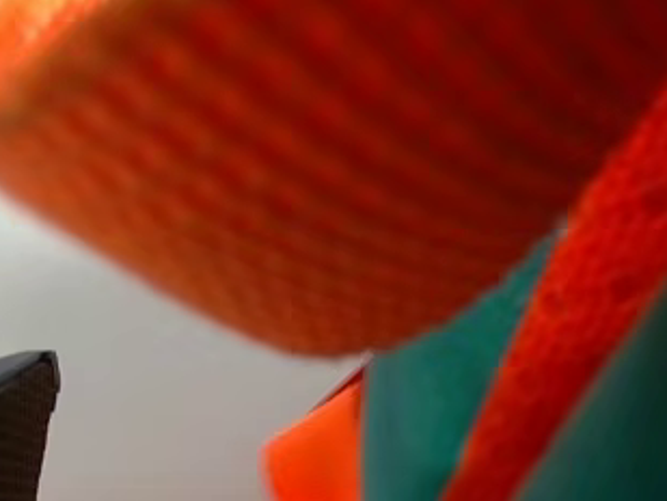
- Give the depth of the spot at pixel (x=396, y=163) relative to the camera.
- Looks like 6.8 centimetres.
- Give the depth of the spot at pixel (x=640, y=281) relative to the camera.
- Looks like 5.5 centimetres.
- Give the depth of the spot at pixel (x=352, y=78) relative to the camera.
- Looks like 6.2 centimetres.
